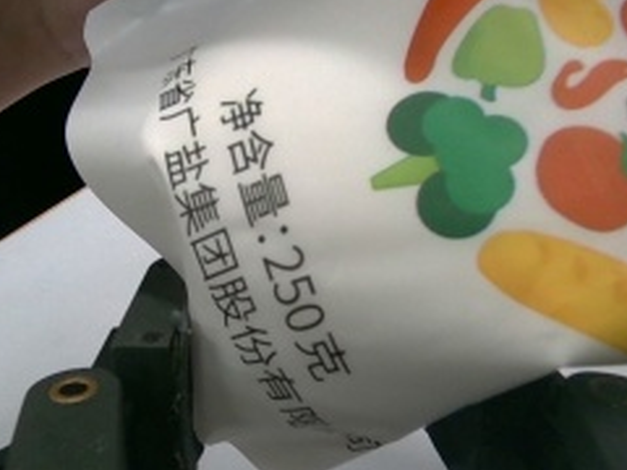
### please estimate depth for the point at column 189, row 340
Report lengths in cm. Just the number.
7.9

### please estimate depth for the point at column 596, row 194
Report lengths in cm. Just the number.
6.5

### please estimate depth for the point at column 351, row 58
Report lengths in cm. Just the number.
7.0

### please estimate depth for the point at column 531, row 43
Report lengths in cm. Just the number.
6.8

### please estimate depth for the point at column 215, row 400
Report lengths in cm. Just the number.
8.2

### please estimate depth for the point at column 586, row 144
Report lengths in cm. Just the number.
6.6

